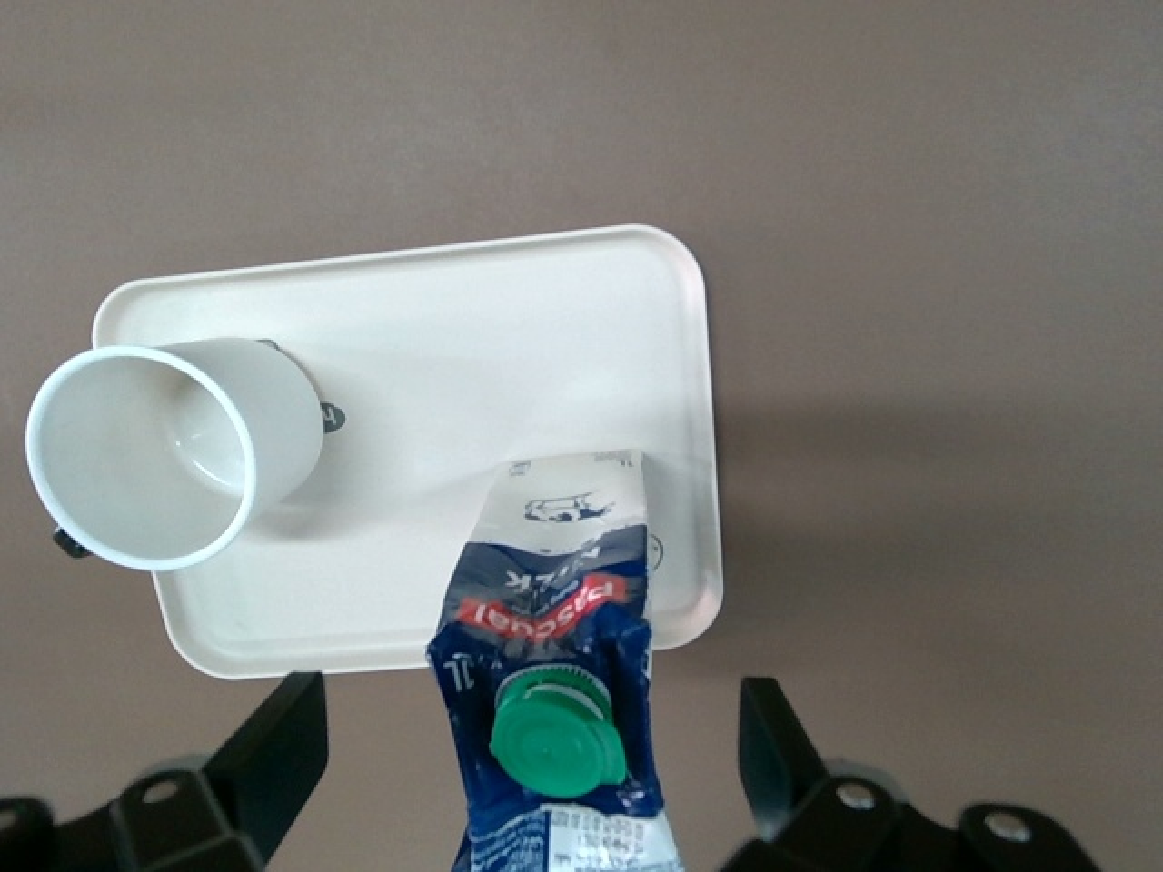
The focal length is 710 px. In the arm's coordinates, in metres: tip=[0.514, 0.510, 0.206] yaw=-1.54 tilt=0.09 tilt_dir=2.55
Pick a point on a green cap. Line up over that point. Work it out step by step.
Green cap: at (555, 743)
Spot straight below the gripper: (552, 631)
Error right in the picture ≈ 0.002 m
Error up in the picture ≈ -0.019 m
Picture right, in the arm's axes = (cos(yaw), sin(yaw)) = (cos(-1.54), sin(-1.54)) = (0.031, -1.000)
Picture up, in the arm's axes = (-sin(yaw), cos(yaw)) = (1.000, 0.031)
Move = error right × picture right + error up × picture up = 0.002 × (0.031, -1.000) + (-0.019) × (1.000, 0.031) = (-0.019, -0.003) m
Goal = tip + move = (0.514, 0.510) + (-0.019, -0.003) = (0.495, 0.507) m
Length of the move = √((-0.019)² + (-0.003)²) = 0.019 m
Already lined up (within 0.02 m)? 0.019 < 0.02, so yes
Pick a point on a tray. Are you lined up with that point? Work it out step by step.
Tray: at (458, 362)
Spot straight below the gripper: (552, 631)
Error right in the picture ≈ -0.063 m
Error up in the picture ≈ 0.060 m
Picture right, in the arm's axes = (cos(yaw), sin(yaw)) = (cos(-1.54), sin(-1.54)) = (0.031, -1.000)
Picture up, in the arm's axes = (-sin(yaw), cos(yaw)) = (1.000, 0.031)
Move = error right × picture right + error up × picture up = -0.063 × (0.031, -1.000) + 0.060 × (1.000, 0.031) = (0.058, 0.065) m
Goal = tip + move = (0.514, 0.510) + (0.058, 0.065) = (0.572, 0.575) m
Length of the move = √(0.058² + 0.065²) = 0.087 m
Lined up (within 0.02 m)? 0.087 ≥ 0.02, so no
